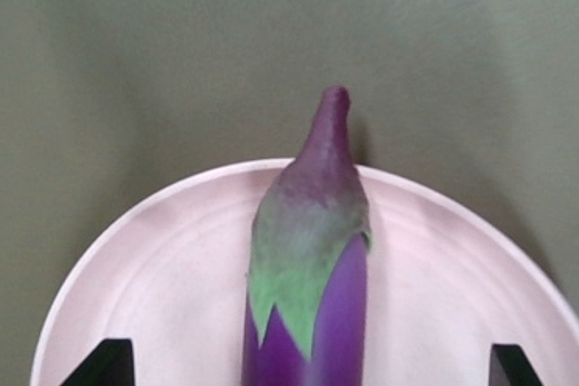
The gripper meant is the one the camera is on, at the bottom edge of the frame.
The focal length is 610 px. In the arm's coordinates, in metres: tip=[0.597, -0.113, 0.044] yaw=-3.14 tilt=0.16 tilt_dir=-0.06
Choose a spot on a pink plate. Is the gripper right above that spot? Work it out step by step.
Pink plate: at (161, 282)
Where the gripper would land: (312, 377)
Error right in the picture ≈ -0.064 m
Error up in the picture ≈ 0.011 m
Picture right, in the arm's axes = (cos(yaw), sin(yaw)) = (cos(-3.14), sin(-3.14)) = (-1.000, -0.002)
Picture up, in the arm's axes = (-sin(yaw), cos(yaw)) = (0.002, -1.000)
Move = error right · picture right + error up · picture up = -0.064 · (-1.000, -0.002) + 0.011 · (0.002, -1.000) = (0.064, -0.011) m
Target = tip + move = (0.597, -0.113) + (0.064, -0.011) = (0.661, -0.124) m
Distance to move = √(0.064² + (-0.011)²) = 0.065 m
Lined up (within 0.02 m)? 0.065 ≥ 0.02, so no
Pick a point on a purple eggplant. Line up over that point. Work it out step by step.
Purple eggplant: at (305, 307)
Where the gripper would land: (312, 377)
Error right in the picture ≈ 0.000 m
Error up in the picture ≈ 0.022 m
Picture right, in the arm's axes = (cos(yaw), sin(yaw)) = (cos(-3.14), sin(-3.14)) = (-1.000, -0.002)
Picture up, in the arm's axes = (-sin(yaw), cos(yaw)) = (0.002, -1.000)
Move = error right · picture right + error up · picture up = 0.000 · (-1.000, -0.002) + 0.022 · (0.002, -1.000) = (0.000, -0.022) m
Target = tip + move = (0.597, -0.113) + (0.000, -0.022) = (0.597, -0.135) m
Distance to move = √(0.000² + (-0.022)²) = 0.022 m
Already lined up (within 0.02 m)? 0.022 ≥ 0.02, so no
